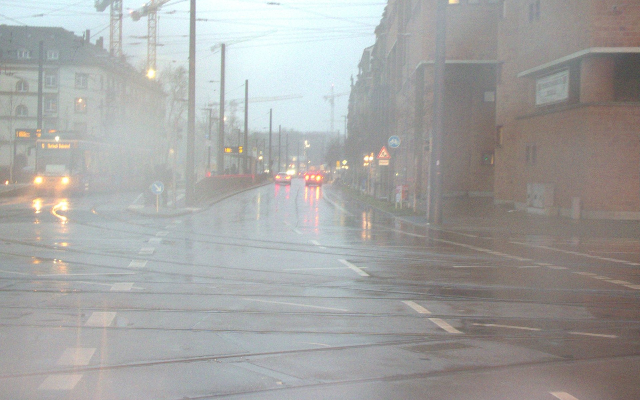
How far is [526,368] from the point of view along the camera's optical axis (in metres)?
9.37

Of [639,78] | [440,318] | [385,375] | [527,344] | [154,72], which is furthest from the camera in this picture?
[639,78]

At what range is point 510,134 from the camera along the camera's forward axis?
6055cm

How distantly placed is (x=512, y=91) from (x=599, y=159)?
16164mm

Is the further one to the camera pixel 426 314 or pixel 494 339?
pixel 426 314

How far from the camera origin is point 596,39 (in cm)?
4434

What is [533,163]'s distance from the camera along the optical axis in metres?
54.2

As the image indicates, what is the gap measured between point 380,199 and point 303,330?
2315 inches

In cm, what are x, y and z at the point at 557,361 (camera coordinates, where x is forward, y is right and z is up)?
(979, 205, -141)

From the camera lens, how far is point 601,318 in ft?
41.1

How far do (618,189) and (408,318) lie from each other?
33103 mm

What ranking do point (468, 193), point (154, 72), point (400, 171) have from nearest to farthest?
point (154, 72), point (400, 171), point (468, 193)

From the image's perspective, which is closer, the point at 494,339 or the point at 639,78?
the point at 494,339

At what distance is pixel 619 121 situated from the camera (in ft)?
143

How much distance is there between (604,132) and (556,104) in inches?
406

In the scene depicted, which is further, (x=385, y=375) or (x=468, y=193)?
(x=468, y=193)

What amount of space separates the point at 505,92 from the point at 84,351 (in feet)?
213

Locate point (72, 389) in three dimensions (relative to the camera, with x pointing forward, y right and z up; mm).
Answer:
(8152, -1753, -1373)

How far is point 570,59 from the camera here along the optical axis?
4772 centimetres

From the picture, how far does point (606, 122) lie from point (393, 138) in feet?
84.9

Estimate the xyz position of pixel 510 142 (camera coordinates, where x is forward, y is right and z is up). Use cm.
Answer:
(6052, 1022, 284)

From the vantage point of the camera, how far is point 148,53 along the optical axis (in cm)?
3662

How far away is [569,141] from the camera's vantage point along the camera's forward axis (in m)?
48.0
